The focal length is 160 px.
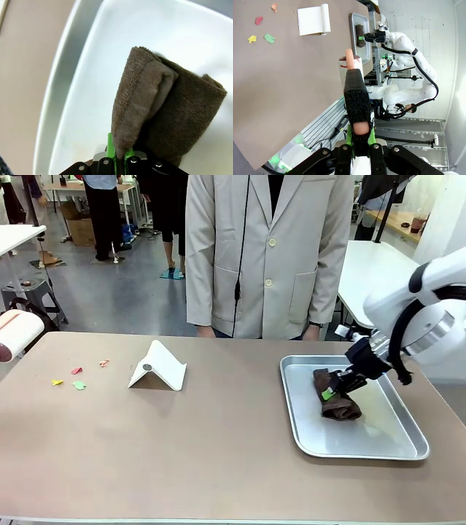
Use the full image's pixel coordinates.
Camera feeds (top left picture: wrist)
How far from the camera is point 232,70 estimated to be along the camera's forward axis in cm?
11.6

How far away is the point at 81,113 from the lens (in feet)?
0.626

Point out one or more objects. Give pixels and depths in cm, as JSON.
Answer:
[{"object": "cloth", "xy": [171, 113], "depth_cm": 10.6}, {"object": "tray", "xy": [60, 74], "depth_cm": 18.1}]

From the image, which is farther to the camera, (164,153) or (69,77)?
(69,77)

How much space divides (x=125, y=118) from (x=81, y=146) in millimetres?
114

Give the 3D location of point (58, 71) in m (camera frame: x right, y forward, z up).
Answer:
(-0.066, 0.179, 0.018)

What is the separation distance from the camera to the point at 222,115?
122 millimetres

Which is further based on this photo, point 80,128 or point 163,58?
point 80,128

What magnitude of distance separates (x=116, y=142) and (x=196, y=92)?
0.066 metres

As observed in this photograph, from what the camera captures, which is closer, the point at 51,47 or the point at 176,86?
the point at 176,86

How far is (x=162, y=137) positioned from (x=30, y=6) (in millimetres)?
299

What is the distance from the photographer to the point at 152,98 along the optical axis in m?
0.099

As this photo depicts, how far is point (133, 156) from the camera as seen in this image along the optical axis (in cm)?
10.1

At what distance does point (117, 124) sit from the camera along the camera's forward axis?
11.4cm

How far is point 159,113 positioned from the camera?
0.363ft

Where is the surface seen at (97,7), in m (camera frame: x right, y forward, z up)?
(-0.021, 0.168, 0.091)

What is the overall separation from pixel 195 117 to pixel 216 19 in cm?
9.2

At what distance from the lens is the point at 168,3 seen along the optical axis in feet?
0.449
